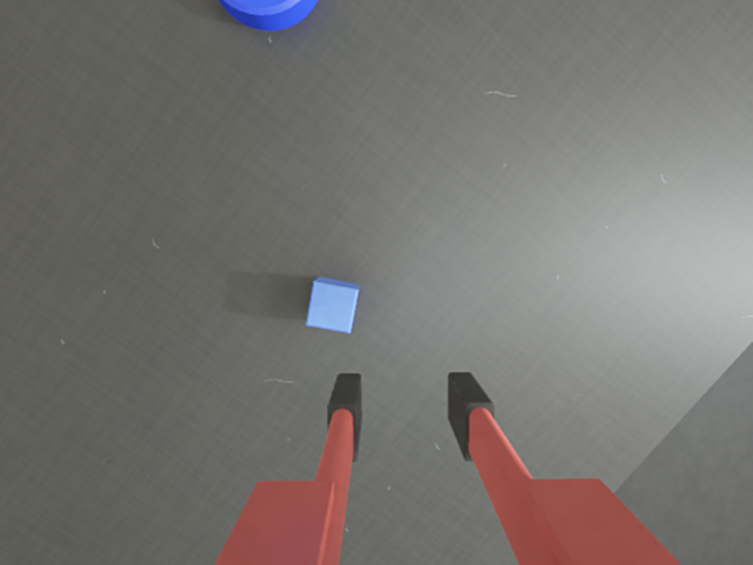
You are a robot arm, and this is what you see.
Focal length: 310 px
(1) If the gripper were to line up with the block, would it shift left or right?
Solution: left
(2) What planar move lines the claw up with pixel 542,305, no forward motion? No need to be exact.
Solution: 14 cm right, 1 cm up
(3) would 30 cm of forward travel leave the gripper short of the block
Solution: no
